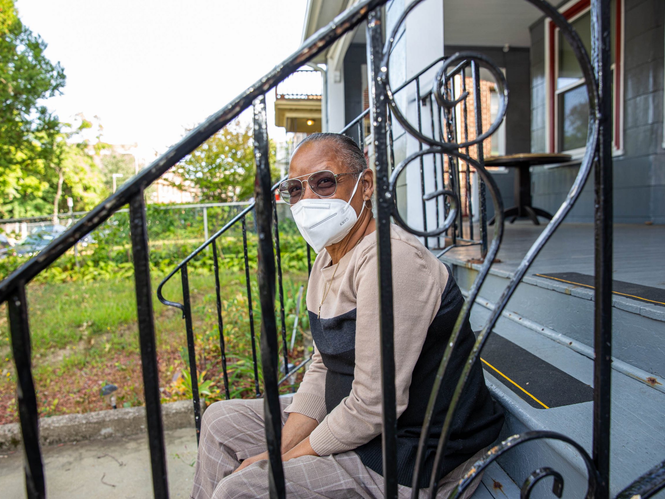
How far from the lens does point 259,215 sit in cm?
69

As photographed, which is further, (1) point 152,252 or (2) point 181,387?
(1) point 152,252

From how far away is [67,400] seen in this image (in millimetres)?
3084

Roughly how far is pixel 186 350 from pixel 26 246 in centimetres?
529

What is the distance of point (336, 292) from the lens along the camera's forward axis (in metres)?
1.31

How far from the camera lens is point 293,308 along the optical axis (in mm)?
4247

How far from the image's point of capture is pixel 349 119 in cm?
833

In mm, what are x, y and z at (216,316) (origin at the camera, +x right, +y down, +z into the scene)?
(-1249, 725, 4552)

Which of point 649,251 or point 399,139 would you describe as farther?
point 399,139

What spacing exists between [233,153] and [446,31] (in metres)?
7.82

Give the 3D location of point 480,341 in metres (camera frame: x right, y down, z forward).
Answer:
(0.26, 0.16, 0.74)

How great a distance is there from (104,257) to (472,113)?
341 inches

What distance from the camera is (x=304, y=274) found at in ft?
20.7

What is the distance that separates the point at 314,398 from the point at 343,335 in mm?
347

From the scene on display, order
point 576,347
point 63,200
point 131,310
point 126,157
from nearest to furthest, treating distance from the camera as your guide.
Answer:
point 576,347 < point 131,310 < point 63,200 < point 126,157

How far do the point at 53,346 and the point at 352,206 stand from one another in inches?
153

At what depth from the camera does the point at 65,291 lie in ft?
19.3

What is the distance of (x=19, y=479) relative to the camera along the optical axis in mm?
2322

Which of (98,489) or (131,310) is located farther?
(131,310)

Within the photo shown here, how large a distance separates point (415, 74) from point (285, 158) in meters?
13.2

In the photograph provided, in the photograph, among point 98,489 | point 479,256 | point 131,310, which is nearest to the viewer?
point 98,489

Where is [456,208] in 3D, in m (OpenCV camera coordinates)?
(0.25, -0.08, 0.86)

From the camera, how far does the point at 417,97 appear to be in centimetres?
283
